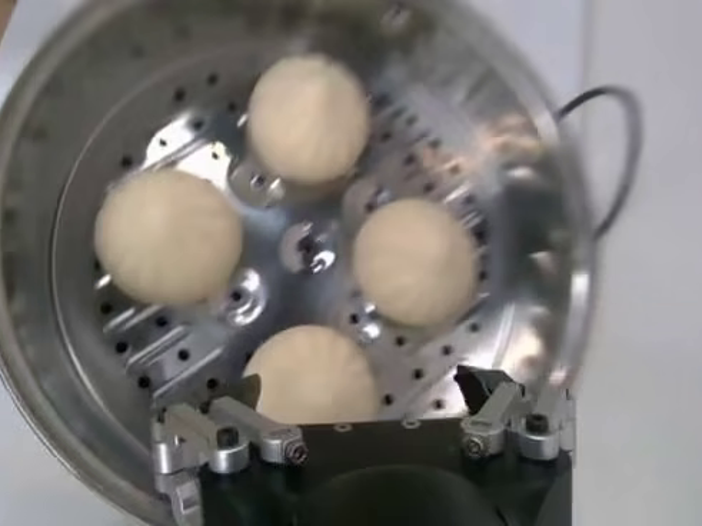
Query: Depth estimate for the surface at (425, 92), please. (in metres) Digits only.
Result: 0.30
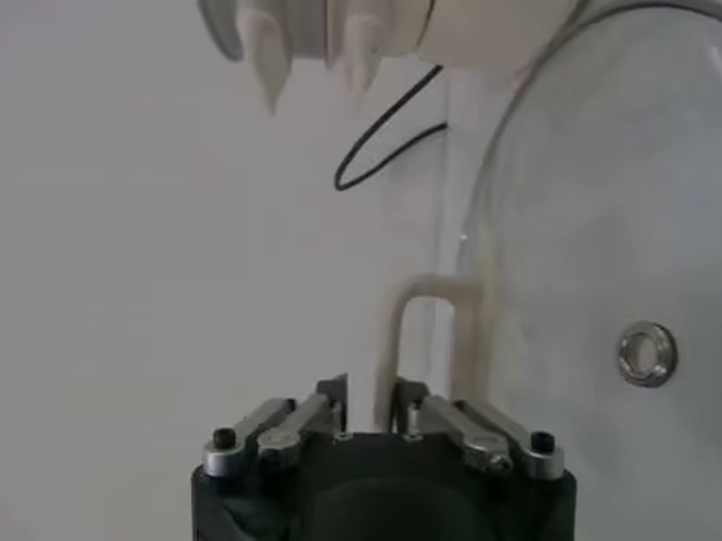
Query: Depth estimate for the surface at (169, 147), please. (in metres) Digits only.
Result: 0.58
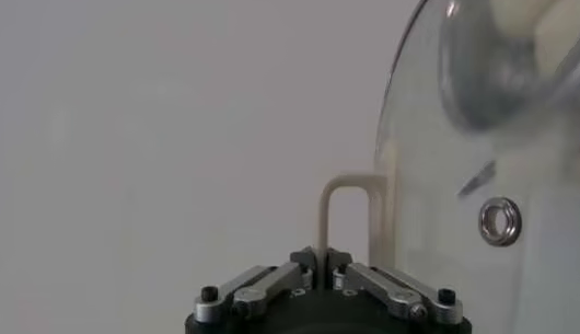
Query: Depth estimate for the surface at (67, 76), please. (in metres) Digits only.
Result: 0.59
